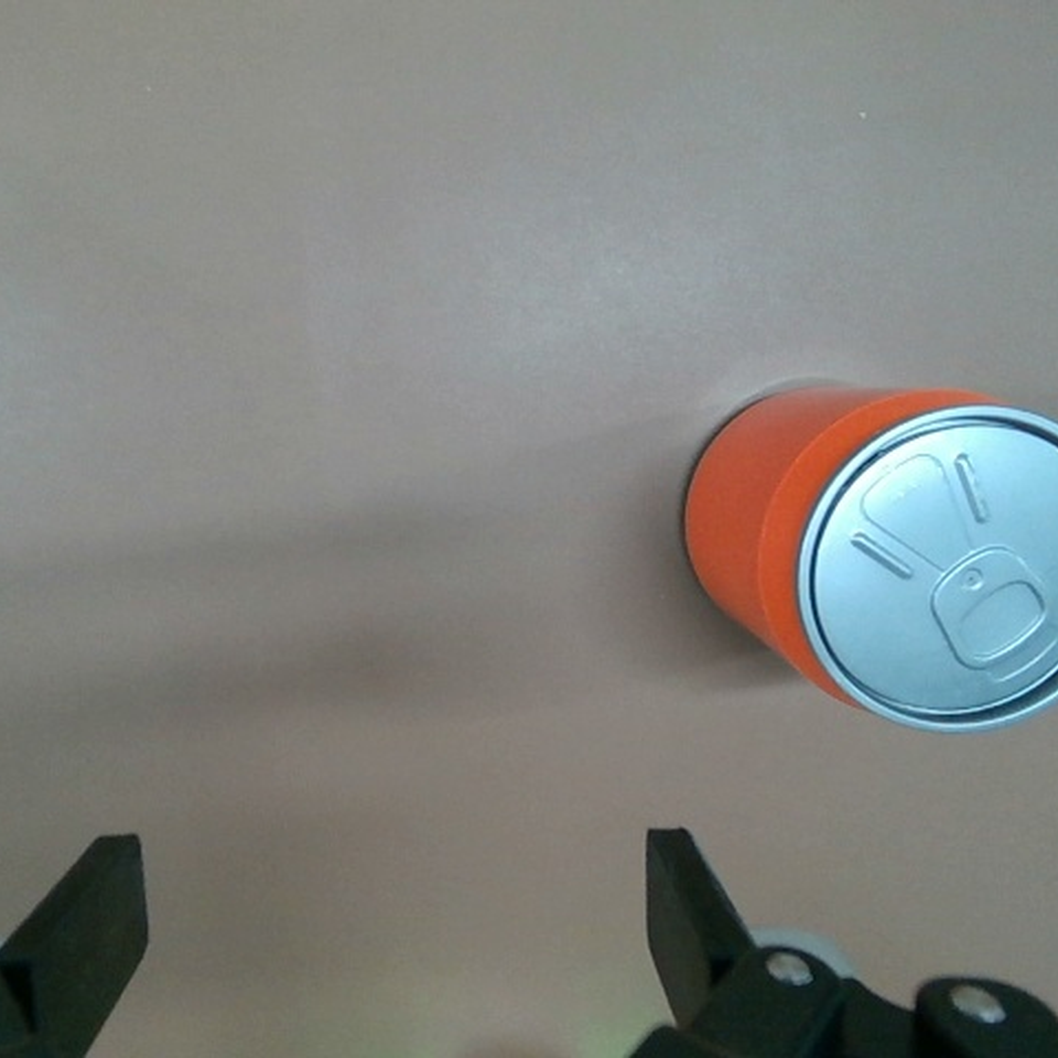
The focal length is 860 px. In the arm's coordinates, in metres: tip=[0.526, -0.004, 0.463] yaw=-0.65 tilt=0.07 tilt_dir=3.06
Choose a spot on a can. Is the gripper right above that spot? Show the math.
Can: pixel (924, 545)
Going straight down, the gripper lands at: (468, 515)
Offset right in the picture ≈ 0.231 m
Offset up in the picture ≈ 0.012 m (measured parallel to the ground, though from here the point appears below the landing spot)
Picture right, in the arm's axes = (cos(yaw), sin(yaw)) = (cos(-0.65), sin(-0.65)) = (0.796, -0.605)
Picture up, in the arm's axes = (-sin(yaw), cos(yaw)) = (0.605, 0.796)
Move = offset right × picture right + offset up × picture up = 0.231 × (0.796, -0.605) + 0.012 × (0.605, 0.796) = (0.191, -0.130) m
New position = tip + move = (0.526, -0.004) + (0.191, -0.130) = (0.717, -0.134) m
Distance to move = √(0.191² + (-0.130)²) = 0.231 m
Lined up (within 0.02 m)? 0.231 ≥ 0.02, so no
